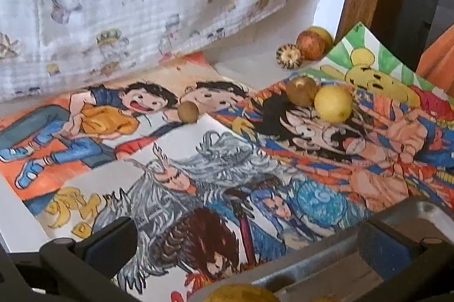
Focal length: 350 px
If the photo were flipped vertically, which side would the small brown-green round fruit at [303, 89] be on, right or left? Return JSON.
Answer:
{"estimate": "right"}
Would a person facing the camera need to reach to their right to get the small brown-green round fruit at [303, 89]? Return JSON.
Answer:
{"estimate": "no"}
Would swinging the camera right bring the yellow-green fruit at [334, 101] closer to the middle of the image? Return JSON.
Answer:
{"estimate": "yes"}
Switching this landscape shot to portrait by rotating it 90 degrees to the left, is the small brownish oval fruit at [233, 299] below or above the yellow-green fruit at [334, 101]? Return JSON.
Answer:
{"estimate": "below"}
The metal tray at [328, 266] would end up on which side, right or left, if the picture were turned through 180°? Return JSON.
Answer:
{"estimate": "left"}
